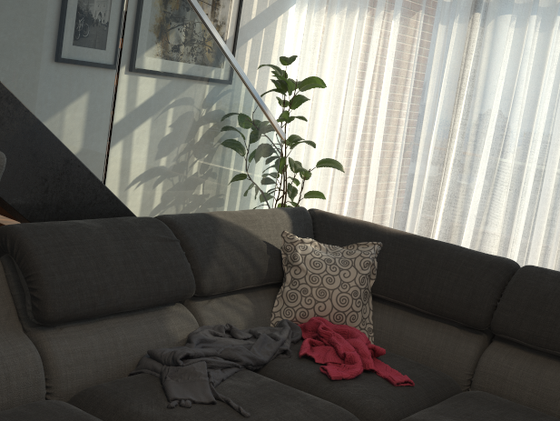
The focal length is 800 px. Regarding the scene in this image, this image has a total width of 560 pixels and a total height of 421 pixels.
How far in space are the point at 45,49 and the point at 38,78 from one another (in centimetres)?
10

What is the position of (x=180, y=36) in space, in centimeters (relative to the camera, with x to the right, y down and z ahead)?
(-37, -65, 298)

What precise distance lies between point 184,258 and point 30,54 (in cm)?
84

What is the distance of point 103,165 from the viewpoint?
281 centimetres

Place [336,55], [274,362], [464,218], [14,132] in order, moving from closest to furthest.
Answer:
[14,132], [274,362], [464,218], [336,55]

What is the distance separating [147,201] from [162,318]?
590mm

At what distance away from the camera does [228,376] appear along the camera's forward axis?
7.89 feet

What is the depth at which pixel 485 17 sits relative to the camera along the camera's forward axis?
456cm

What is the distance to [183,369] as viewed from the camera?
2.28m

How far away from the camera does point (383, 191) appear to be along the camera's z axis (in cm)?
509

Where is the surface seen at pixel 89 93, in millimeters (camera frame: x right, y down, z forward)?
(-649, -399, 2691)

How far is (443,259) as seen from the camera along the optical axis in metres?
3.11

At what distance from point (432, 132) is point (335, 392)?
8.60 ft

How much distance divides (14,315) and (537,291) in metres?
1.76

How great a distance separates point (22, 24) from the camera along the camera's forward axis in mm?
2417

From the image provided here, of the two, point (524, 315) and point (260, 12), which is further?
point (260, 12)

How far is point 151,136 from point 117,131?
0.17m

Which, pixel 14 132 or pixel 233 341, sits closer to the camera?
pixel 14 132

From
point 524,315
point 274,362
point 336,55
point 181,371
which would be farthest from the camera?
point 336,55

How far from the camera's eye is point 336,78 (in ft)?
16.8

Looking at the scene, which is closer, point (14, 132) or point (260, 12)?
point (14, 132)

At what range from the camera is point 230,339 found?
2.70m

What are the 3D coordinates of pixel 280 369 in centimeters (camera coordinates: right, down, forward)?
(0, 50, 259)
